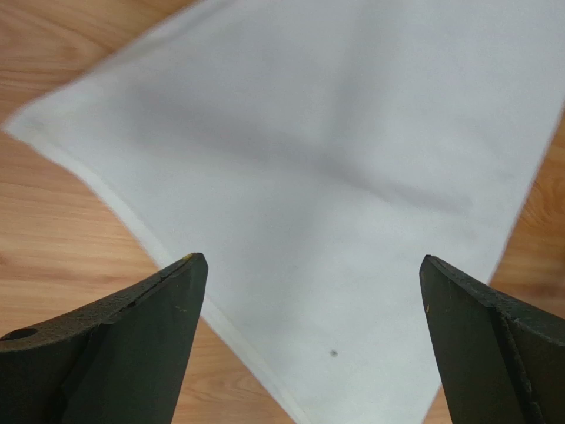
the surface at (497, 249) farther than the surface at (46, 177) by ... 112 mm
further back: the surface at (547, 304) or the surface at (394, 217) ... The surface at (547, 304)
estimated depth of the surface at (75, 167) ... 210 mm
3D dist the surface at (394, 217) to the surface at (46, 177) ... 217 mm
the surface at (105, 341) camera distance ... 81 mm
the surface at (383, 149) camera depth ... 257 mm
